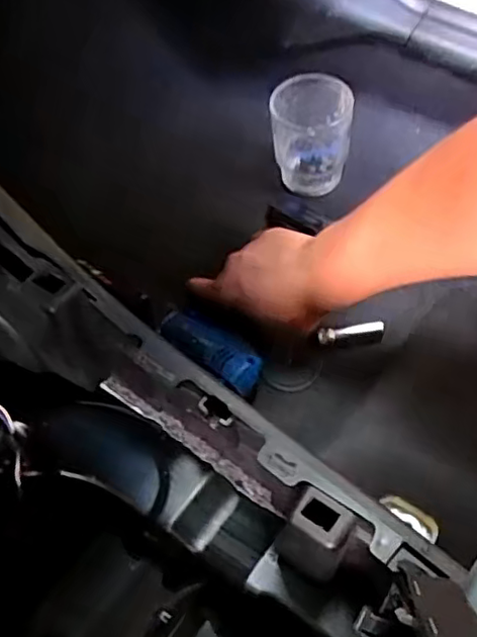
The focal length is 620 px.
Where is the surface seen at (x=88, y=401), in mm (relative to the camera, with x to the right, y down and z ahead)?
(-98, 55, 409)

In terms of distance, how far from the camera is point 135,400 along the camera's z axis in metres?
0.40

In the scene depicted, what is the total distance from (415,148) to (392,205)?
0.41m

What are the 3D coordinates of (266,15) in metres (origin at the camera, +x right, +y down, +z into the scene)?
(0.034, -0.366, 0.771)

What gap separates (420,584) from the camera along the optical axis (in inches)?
9.08

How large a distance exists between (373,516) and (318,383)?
1.013 feet

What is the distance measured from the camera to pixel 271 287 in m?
0.53

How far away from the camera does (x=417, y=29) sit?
2.512ft

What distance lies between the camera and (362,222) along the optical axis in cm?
44.1

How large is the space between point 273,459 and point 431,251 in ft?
0.64

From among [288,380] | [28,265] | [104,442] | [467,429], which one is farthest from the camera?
[288,380]

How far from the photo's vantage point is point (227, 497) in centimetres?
37.2

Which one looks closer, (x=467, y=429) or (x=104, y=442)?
(x=104, y=442)

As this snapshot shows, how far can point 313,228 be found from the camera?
1.974ft

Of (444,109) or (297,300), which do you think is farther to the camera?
(444,109)

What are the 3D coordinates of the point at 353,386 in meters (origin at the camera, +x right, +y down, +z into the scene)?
(0.106, 0.063, 0.572)

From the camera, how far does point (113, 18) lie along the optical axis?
30.67 inches

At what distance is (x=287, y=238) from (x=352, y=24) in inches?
14.54

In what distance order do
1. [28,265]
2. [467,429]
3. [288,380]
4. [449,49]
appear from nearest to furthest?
[28,265]
[467,429]
[288,380]
[449,49]

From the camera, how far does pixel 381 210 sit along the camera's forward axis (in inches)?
16.83

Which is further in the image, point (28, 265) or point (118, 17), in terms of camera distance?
point (118, 17)

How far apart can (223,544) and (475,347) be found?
30.1 cm

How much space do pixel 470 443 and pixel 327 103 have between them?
41.4 cm
